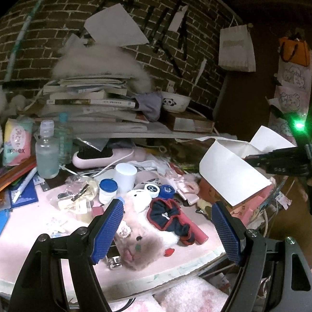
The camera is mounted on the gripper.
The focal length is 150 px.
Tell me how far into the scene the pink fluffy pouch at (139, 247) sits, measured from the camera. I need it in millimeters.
Roughly 140 mm
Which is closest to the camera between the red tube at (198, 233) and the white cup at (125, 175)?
The red tube
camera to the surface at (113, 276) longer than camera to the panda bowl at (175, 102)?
No
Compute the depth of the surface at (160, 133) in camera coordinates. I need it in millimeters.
Roughly 396 mm
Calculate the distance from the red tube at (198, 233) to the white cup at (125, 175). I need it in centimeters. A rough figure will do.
Roughly 15 cm
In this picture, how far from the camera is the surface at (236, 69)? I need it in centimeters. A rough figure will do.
Roughly 63 cm
